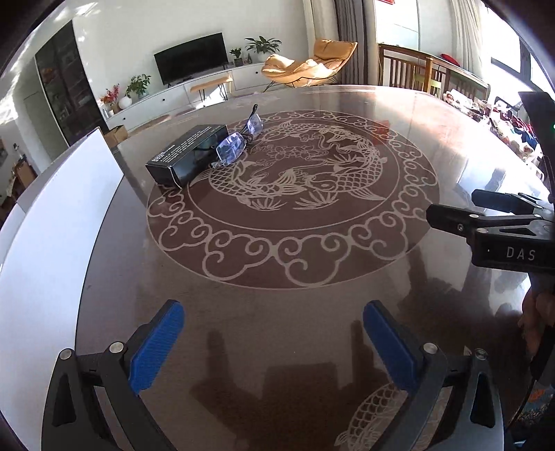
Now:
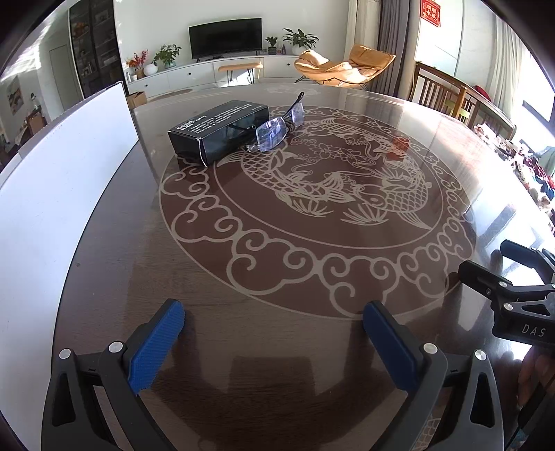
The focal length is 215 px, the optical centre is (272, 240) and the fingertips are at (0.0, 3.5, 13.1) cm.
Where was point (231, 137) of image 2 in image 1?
[199, 158]
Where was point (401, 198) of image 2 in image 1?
[353, 178]
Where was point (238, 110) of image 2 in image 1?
[200, 134]
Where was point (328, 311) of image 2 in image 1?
[285, 284]
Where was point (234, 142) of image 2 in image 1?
[202, 162]
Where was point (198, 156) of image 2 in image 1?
[173, 181]
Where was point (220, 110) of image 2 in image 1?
[185, 137]
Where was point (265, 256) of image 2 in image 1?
[230, 249]
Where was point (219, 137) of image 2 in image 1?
[188, 161]
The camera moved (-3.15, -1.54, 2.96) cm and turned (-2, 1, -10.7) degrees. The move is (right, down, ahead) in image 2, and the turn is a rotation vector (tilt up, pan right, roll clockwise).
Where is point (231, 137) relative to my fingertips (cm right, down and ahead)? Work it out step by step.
Same point in image 1: (199, 158)
Lens distortion: too large to triangulate
Depth by eye ≈ 19.8 cm
Right of the camera ≈ -4.1 cm
Down from the camera ≈ -10.5 cm
Offset = (right, down, depth) - fingertips = (-4.1, -10.5, 19.8) - (0.0, 3.5, 13.1) = (-4.1, -14.0, 6.7) cm
Between the fingers? no
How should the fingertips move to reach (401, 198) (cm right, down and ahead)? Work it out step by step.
Same point in image 1: (353, 178)
Lens distortion: too large to triangulate
Depth by eye ≈ 17.4 cm
Right of the camera ≈ 12.2 cm
Down from the camera ≈ -4.0 cm
Offset = (right, down, depth) - fingertips = (12.2, -4.0, 17.4) - (0.0, 3.5, 13.1) = (12.2, -7.5, 4.3) cm
Between the fingers? no
